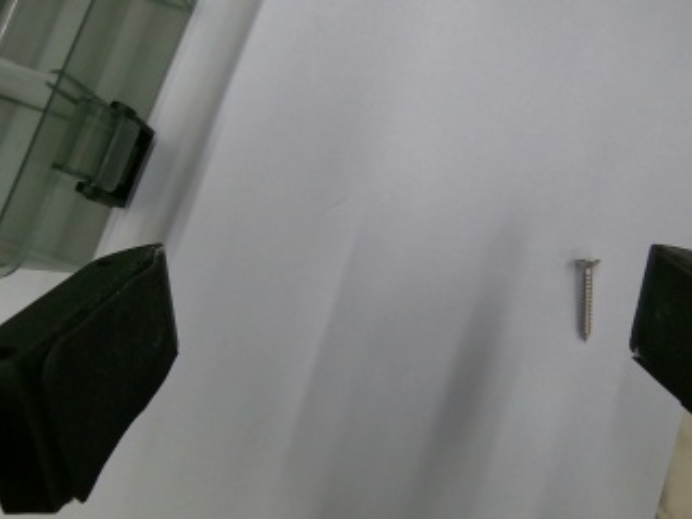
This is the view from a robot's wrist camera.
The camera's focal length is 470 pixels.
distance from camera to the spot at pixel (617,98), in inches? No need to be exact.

6

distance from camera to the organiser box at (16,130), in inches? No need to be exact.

6

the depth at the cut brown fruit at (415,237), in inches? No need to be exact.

not in the image

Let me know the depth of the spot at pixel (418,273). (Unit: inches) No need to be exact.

6

